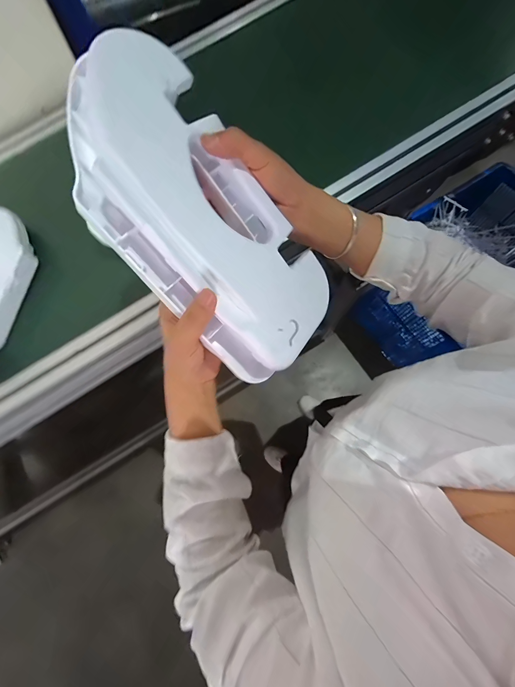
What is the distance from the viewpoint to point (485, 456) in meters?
0.17

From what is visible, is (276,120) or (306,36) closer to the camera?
(306,36)

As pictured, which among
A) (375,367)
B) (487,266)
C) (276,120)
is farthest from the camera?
(375,367)

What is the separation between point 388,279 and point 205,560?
0.35 metres

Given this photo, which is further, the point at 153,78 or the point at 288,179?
the point at 288,179

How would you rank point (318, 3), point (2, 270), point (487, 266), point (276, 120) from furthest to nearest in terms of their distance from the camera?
point (276, 120) > point (318, 3) > point (2, 270) > point (487, 266)

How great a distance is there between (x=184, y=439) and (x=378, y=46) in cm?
104.0

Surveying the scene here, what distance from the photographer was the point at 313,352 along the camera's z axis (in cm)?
154.0

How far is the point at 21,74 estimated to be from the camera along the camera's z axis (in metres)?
0.49

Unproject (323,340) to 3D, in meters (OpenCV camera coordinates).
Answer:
(0.369, -0.016, 1.544)

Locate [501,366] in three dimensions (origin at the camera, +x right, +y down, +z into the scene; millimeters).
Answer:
(208, 20, 236)

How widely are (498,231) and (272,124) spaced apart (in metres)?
1.14

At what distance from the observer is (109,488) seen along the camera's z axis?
4.651 ft

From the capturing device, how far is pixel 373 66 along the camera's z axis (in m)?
0.78

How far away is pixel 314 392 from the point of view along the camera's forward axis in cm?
149.8

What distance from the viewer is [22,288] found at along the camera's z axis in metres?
0.42

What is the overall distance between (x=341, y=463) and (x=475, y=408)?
0.400 ft

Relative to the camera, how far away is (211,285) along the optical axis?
0.731 ft

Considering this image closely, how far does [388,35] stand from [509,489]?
990 millimetres

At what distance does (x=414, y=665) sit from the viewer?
145 mm

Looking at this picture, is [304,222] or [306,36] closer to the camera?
[304,222]

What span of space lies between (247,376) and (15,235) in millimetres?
435

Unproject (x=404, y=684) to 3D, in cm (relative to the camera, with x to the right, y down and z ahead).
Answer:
(7.7, 17.8, 14.4)
